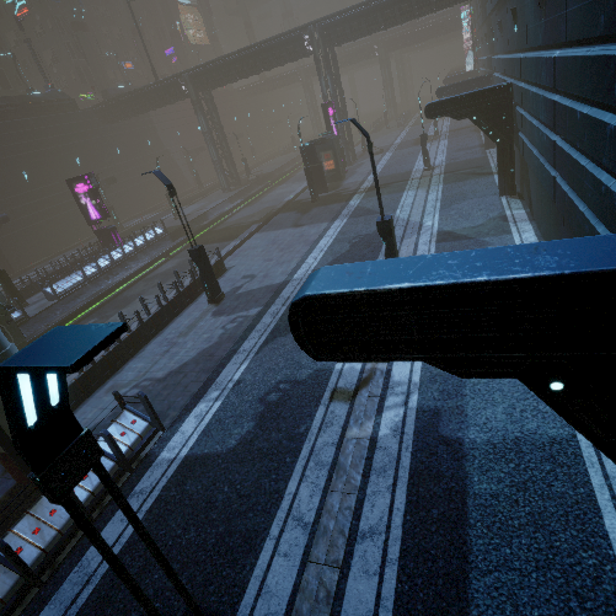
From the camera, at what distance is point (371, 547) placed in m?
6.38

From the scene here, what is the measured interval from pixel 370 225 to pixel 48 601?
58.8 ft

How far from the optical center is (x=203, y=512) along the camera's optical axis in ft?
25.4

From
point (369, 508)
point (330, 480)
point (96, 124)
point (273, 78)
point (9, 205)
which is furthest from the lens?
point (273, 78)

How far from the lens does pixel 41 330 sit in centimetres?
2035

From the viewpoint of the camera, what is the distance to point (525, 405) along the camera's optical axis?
7.98 m

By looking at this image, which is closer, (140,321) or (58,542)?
(58,542)

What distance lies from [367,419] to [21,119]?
43240mm

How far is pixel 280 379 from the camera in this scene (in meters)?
10.8

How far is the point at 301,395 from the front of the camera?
998 centimetres

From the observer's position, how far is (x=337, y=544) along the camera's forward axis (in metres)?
6.55

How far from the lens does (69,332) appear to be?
1997 mm

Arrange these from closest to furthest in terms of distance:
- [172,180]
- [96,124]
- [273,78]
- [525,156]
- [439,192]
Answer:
[525,156]
[439,192]
[96,124]
[172,180]
[273,78]

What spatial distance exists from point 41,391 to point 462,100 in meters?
19.8

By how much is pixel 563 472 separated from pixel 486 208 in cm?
1417

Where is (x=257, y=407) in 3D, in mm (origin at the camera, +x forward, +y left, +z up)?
(10015, 1270, -2479)

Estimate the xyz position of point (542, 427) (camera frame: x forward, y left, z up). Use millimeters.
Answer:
(7446, -4346, -2187)

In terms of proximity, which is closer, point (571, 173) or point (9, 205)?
point (571, 173)

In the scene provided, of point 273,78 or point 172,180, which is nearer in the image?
point 172,180

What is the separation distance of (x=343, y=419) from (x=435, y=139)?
3676 cm

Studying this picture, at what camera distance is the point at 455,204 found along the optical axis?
1962 centimetres

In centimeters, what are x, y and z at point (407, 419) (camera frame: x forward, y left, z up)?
(843, -209, -233)

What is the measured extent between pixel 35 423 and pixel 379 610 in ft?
18.0
